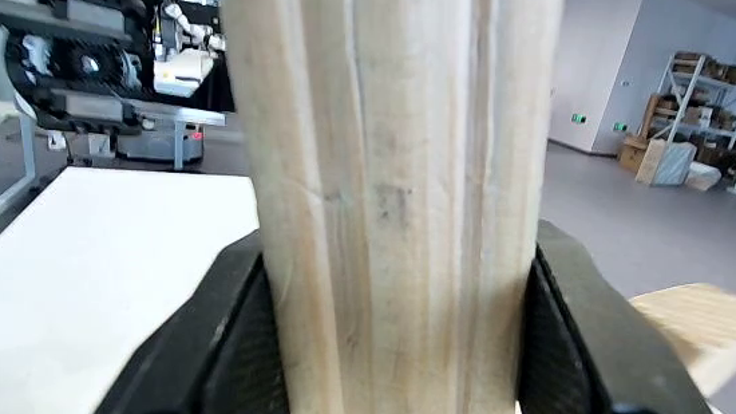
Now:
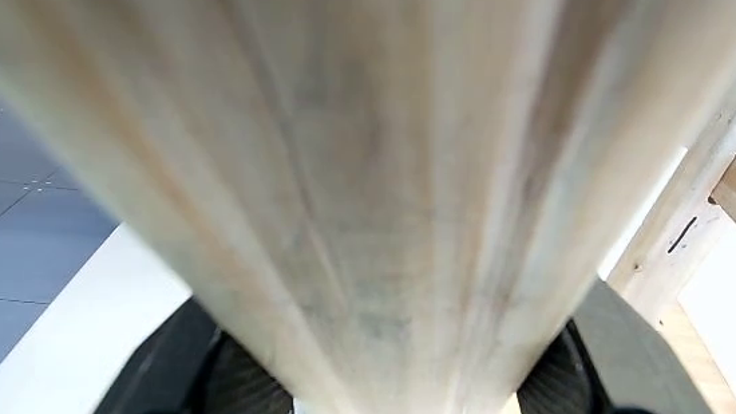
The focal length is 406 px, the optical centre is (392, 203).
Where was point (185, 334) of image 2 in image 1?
on the gripper
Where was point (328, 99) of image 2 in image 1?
moved
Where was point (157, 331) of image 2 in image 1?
on the gripper
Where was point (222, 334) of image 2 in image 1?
on the gripper
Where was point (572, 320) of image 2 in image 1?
on the gripper
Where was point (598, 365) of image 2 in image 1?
on the gripper
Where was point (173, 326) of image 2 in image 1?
on the gripper
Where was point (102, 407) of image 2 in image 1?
on the gripper
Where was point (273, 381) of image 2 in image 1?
on the gripper
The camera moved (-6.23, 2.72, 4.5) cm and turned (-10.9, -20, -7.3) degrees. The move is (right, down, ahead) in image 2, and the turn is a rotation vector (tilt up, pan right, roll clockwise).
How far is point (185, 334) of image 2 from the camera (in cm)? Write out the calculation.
Same point in image 1: it moves with the camera, so can't triangulate
Estimated depth ≈ 6.3 cm
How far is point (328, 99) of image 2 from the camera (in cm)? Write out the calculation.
Same point in image 1: it moved, so can't triangulate
Estimated depth ≈ 4.8 cm
